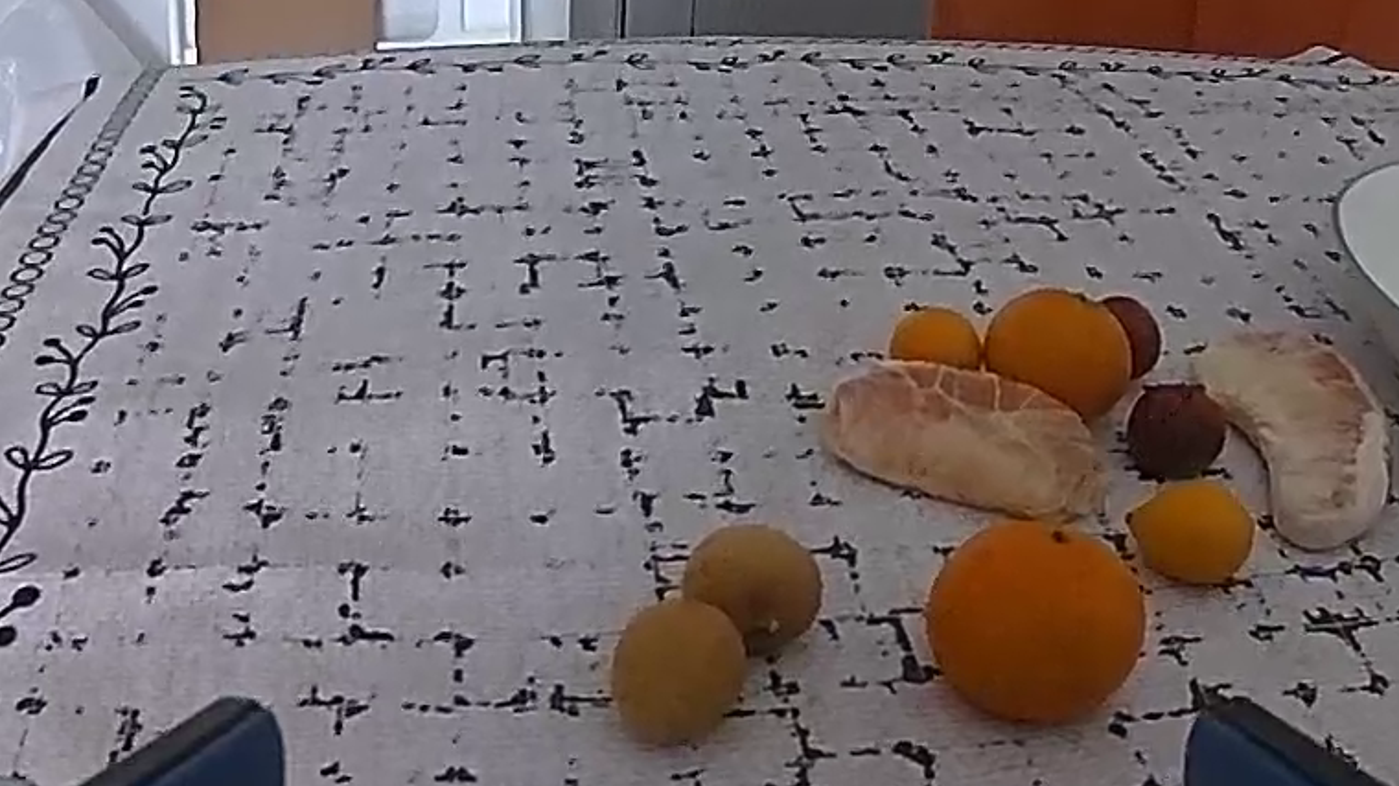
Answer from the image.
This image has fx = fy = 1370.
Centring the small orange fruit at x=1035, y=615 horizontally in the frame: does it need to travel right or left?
Left
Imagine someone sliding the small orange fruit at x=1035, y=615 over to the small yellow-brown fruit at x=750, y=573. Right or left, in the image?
Left
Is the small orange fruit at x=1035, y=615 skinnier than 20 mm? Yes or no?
No
